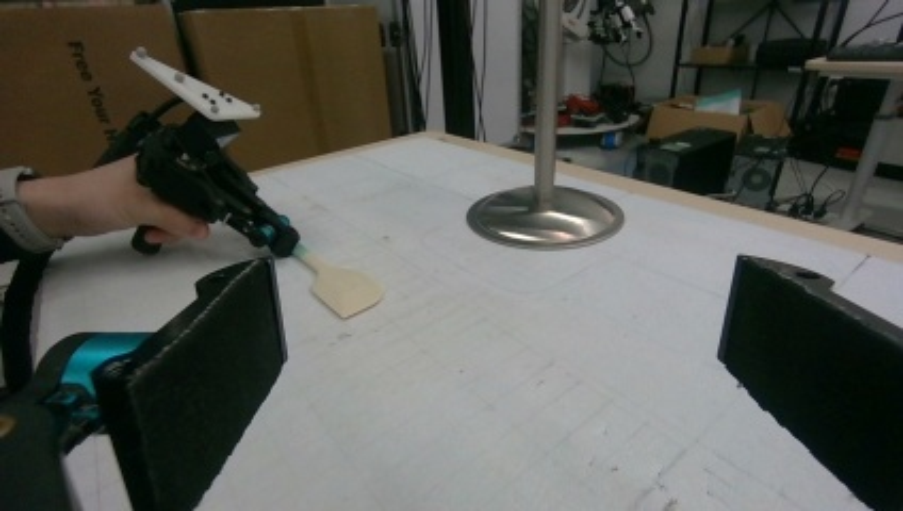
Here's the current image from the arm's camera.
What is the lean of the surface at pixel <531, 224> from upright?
Around 87 deg
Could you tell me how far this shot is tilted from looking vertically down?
Around 63 deg
